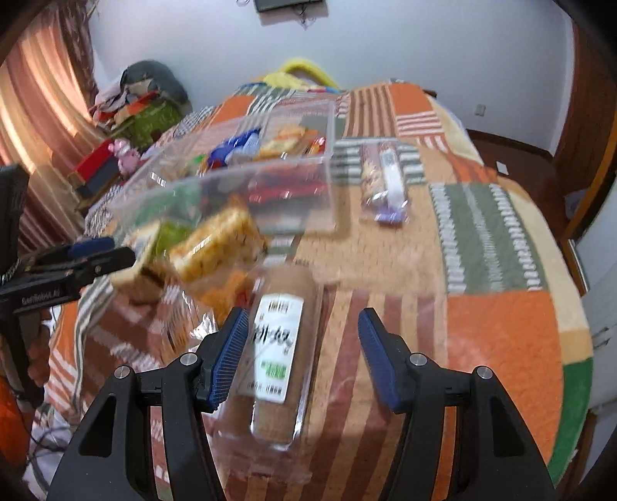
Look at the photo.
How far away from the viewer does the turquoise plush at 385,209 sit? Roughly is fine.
I don't see any turquoise plush in this image.
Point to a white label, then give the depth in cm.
278,347, 11 cm
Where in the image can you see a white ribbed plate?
This image doesn't seem to have a white ribbed plate in it.
